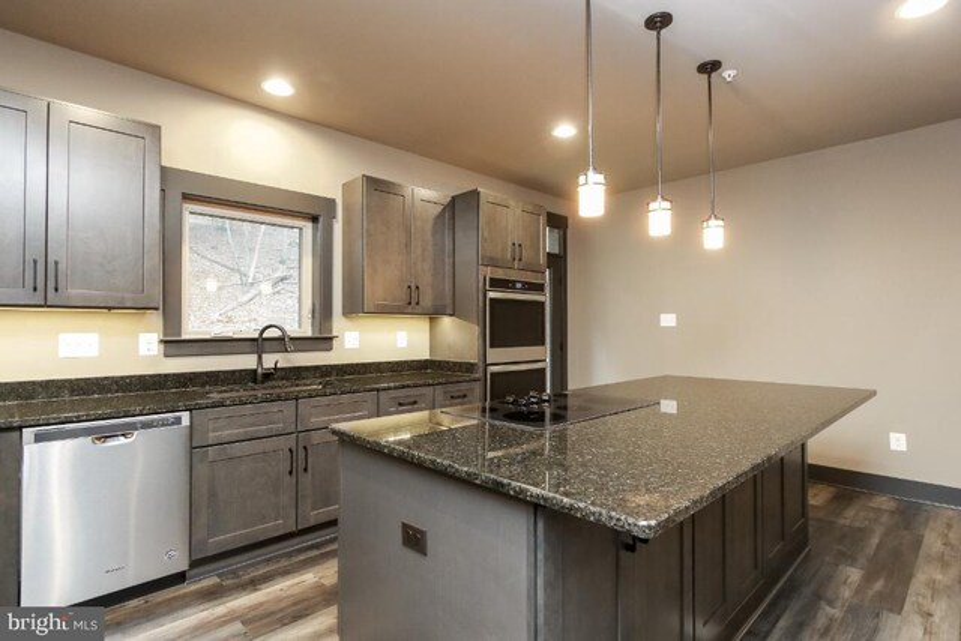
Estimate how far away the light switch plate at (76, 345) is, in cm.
241.6
